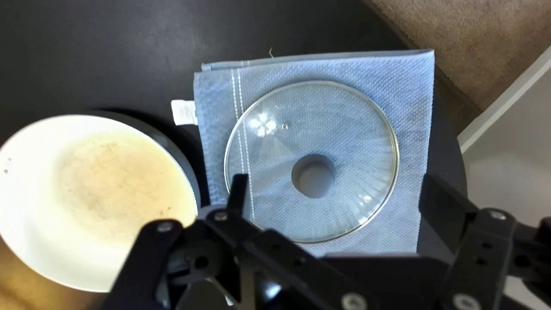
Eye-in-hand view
Point to the gray pan. If it isn't there, say 'skip'. -> [103, 190]
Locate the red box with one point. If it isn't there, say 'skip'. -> skip
What is the distance between the camera and the folded blue towel at [409, 128] (centimetres)? Answer in a sentence. If it isn't there, say 'skip'. -> I'd say 47.1 centimetres.
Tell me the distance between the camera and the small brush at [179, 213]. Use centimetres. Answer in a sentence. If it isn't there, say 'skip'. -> skip
What's the distance to pixel [131, 46] from the camera position (centimetres)? Answer in a sentence. -> I'd say 42.3 centimetres.
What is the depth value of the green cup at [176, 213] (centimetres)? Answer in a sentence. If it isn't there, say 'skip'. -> skip
Tell me how far it is between pixel [312, 85] and pixel [402, 278]. Use centimetres. Tell me briefly. -> 38.1 centimetres
